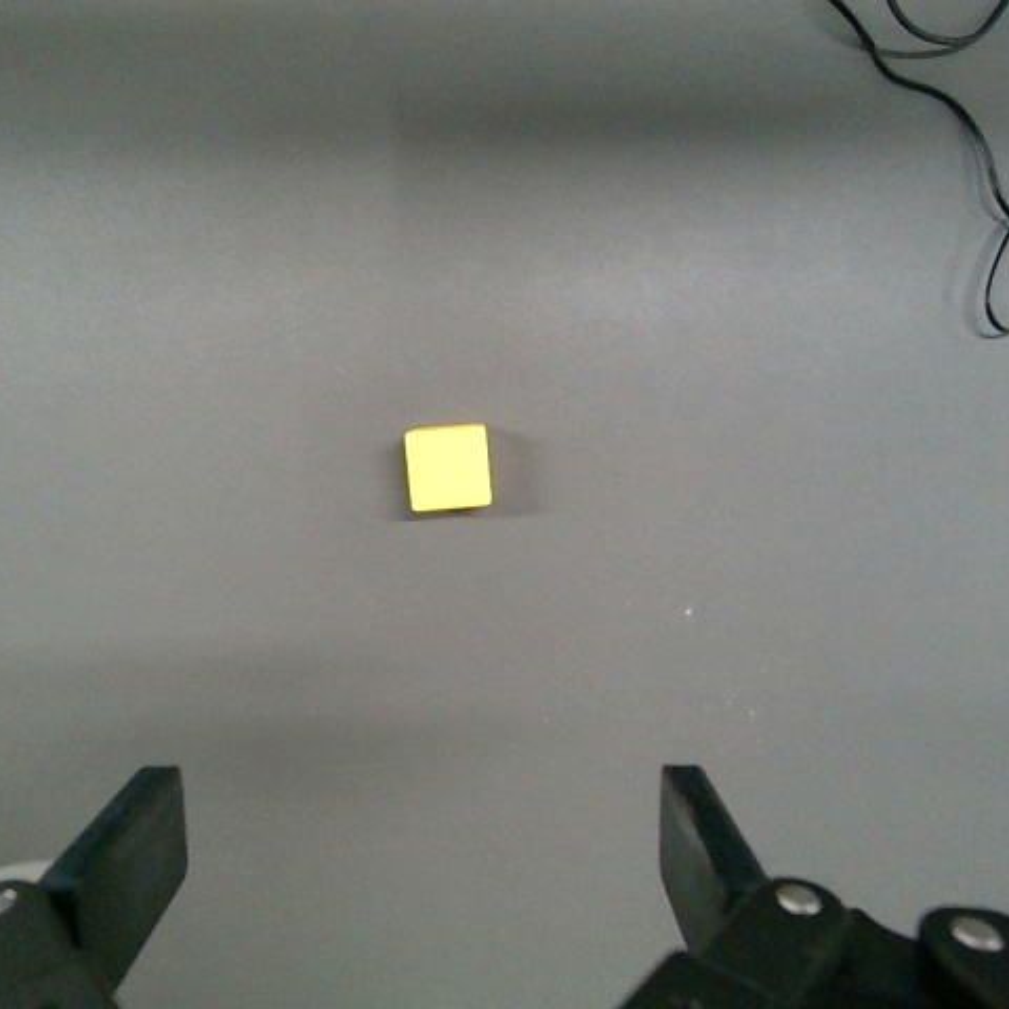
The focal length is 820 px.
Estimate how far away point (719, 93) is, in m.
0.524
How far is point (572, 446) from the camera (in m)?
0.552
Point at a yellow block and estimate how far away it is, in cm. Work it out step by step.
Location: (446, 457)
Opposite edges: (445, 428), (451, 509)
Size in pixels = √((451 - 445)² + (509 - 428)²) = 81 px
True size ≈ 5.0 cm
Depth = focal length × true size / size in pixels = 820 × 5.0 / 81 = 50.6 cm
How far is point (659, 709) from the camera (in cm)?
57.4
